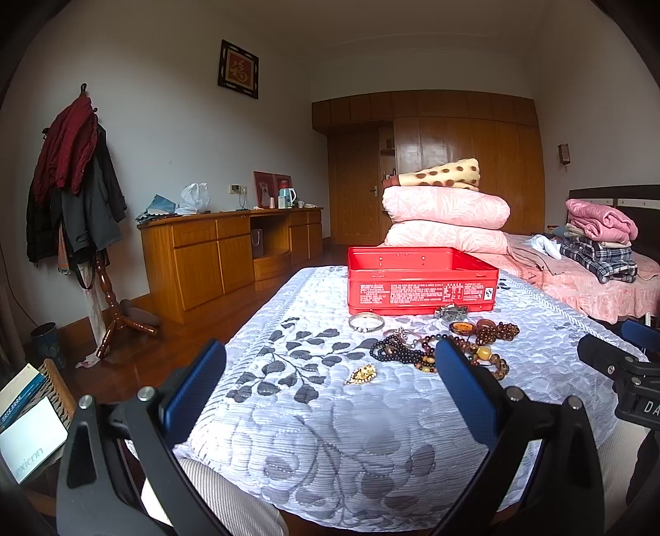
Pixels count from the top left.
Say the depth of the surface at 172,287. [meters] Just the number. 1.427
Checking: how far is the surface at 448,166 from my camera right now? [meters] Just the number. 1.132
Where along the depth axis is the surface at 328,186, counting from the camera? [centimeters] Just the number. 444.3
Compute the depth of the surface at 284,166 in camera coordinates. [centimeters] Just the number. 317.8
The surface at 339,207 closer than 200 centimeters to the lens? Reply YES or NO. NO
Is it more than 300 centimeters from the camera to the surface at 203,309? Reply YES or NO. NO
